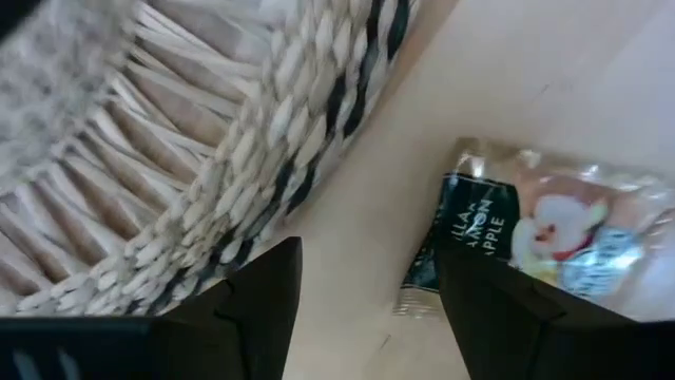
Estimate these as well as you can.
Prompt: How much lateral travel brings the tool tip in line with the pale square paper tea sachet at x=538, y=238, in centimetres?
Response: right: 5.4 centimetres

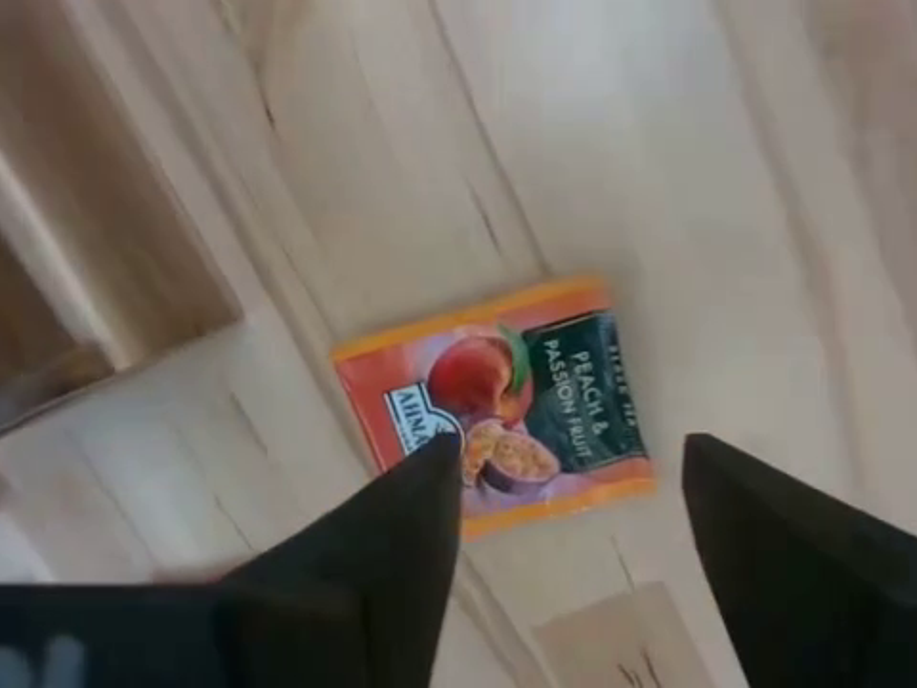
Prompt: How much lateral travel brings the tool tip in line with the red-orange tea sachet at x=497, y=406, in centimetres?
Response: left: 1.5 centimetres

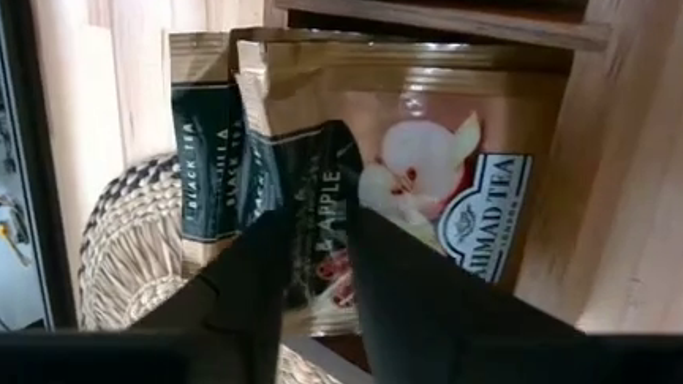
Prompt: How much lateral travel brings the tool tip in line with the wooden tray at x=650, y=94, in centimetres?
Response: right: 7.7 centimetres

